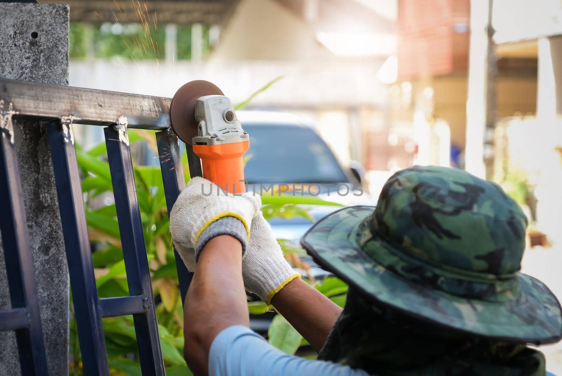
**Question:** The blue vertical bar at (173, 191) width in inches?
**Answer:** 1.3

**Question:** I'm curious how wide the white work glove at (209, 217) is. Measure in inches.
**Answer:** 4.9

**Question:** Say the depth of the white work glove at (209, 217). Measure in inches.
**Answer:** 42.9

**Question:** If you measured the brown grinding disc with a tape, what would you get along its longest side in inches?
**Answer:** 3.6

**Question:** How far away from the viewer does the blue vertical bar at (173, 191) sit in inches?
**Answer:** 50.3

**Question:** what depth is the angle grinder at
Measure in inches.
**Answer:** 46.5

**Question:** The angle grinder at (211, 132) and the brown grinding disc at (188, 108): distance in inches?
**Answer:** 2.5

